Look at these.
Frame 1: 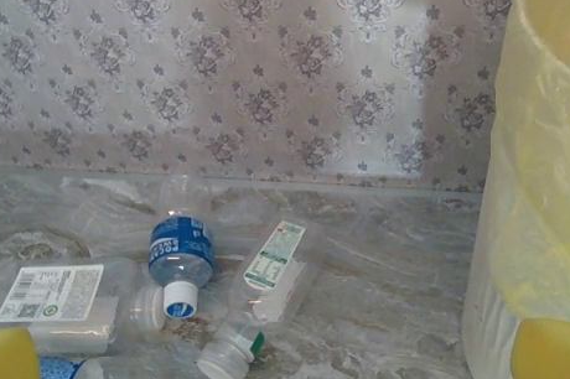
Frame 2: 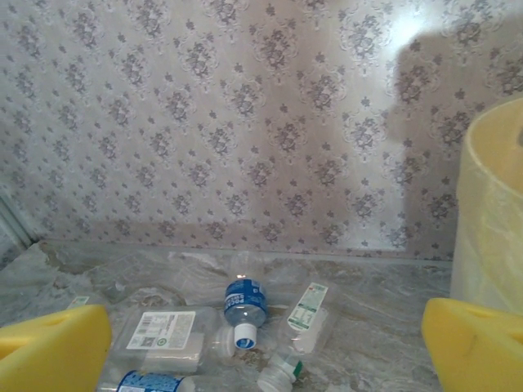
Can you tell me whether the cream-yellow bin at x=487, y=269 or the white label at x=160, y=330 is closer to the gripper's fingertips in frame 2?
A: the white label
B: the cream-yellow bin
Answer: B
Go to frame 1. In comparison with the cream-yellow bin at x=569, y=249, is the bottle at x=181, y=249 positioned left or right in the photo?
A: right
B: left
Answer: B
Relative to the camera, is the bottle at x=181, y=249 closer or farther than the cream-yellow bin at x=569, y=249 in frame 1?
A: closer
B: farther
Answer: B
